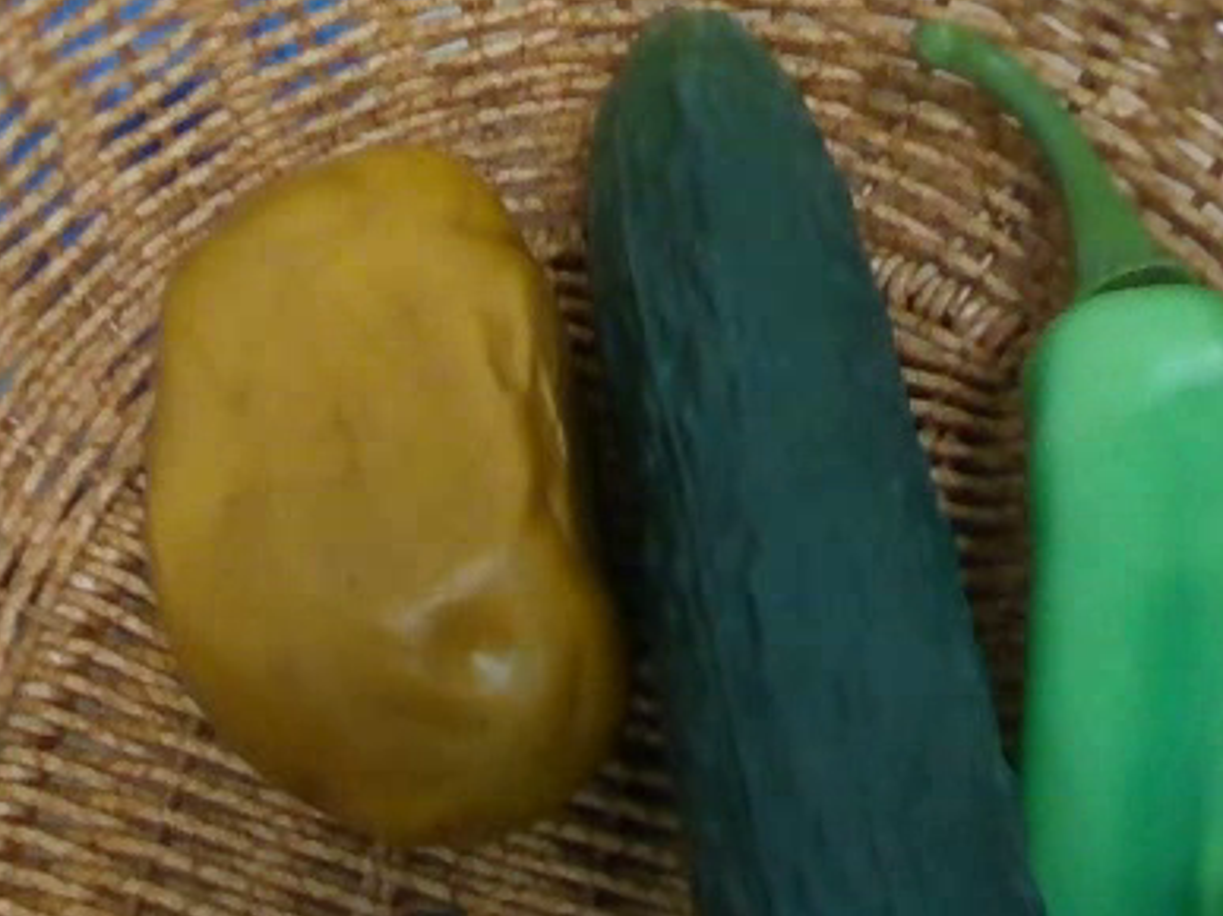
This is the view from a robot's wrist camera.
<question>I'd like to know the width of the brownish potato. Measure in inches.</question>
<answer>Around 2.1 inches</answer>
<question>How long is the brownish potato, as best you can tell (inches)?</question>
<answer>Around 3.6 inches</answer>
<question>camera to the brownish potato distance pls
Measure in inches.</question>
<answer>Around 9.3 inches</answer>
